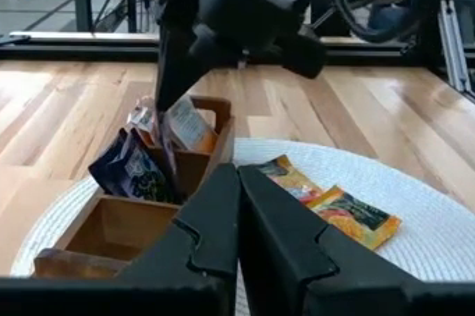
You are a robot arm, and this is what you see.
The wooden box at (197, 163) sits 11 inches from the gripper's fingertips.
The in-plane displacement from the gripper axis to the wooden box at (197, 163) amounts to 1 inch left and 4 inches down.
